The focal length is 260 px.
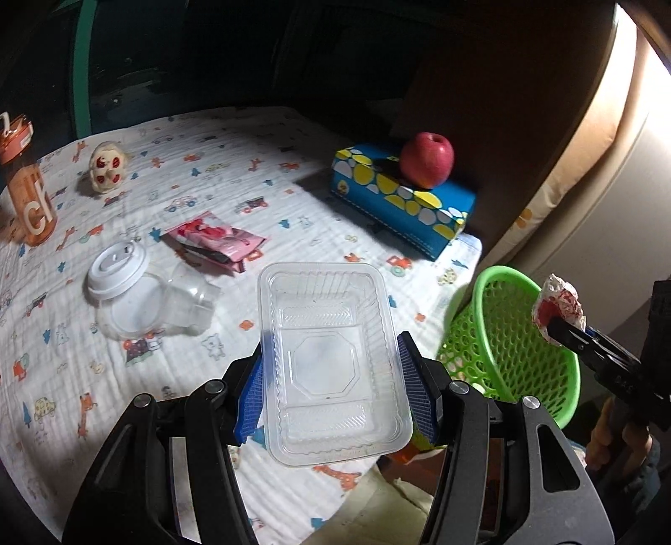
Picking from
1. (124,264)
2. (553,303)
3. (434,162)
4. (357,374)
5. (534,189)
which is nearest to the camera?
(357,374)

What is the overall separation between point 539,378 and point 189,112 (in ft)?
3.255

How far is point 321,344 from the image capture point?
0.123 m

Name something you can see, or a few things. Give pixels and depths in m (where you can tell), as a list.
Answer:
- bench (294, 210): 0.387 m
- small round toy (107, 172)
- orange bottle (25, 185)
- white lid (115, 273): 0.199 m
- clear plastic tray (331, 361)
- clear cup (168, 306)

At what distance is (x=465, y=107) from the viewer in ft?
1.163

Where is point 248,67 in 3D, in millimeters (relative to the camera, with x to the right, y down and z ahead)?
(-256, -588, 540)

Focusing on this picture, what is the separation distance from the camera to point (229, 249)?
261 mm

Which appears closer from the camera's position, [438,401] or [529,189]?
[438,401]

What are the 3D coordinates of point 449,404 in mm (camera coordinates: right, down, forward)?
(35, 42, 68)

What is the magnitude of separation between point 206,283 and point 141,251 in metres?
0.094

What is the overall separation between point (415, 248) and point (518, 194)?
23.1 cm

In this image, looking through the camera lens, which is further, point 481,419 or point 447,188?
point 447,188

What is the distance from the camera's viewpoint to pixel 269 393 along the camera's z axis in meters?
0.101

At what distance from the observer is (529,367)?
0.362 meters

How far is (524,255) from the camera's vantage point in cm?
75.0

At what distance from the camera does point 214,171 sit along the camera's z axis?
40.6 cm

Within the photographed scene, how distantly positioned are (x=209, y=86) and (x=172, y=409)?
757 millimetres

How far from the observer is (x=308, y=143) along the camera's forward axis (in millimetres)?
567
